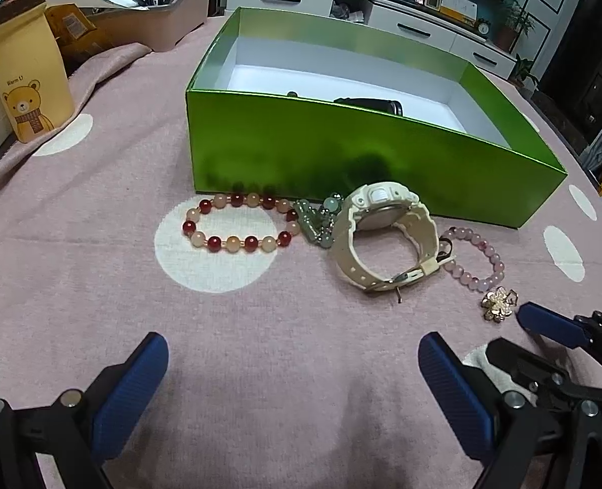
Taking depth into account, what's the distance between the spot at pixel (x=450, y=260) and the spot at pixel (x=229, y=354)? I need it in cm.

13.7

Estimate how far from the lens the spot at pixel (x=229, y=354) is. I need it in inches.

5.4

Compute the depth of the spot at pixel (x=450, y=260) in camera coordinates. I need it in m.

0.173

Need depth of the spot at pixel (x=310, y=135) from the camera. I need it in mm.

155

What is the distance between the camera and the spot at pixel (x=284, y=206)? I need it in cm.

18.9

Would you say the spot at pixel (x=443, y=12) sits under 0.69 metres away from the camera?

No.

